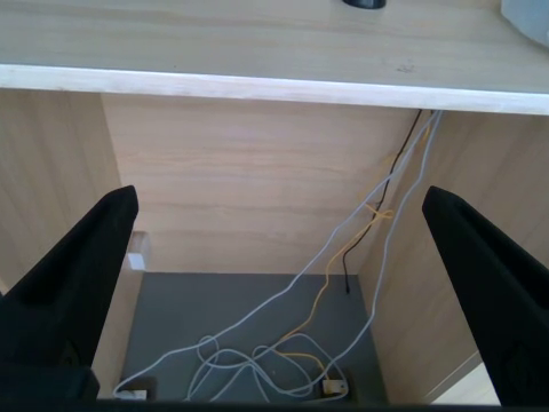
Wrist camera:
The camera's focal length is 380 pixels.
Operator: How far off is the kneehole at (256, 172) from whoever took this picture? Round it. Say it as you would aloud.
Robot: ninety-three centimetres
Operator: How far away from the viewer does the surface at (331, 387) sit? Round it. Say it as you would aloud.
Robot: one hundred four centimetres
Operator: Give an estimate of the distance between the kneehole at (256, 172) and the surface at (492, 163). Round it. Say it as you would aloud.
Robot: fifty centimetres
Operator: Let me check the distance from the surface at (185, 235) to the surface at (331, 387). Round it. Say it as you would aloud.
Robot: fifty-nine centimetres
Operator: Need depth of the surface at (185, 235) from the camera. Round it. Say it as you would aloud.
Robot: one hundred seven centimetres
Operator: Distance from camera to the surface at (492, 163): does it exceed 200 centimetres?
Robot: no
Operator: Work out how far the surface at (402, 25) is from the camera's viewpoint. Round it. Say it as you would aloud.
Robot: thirty-eight centimetres
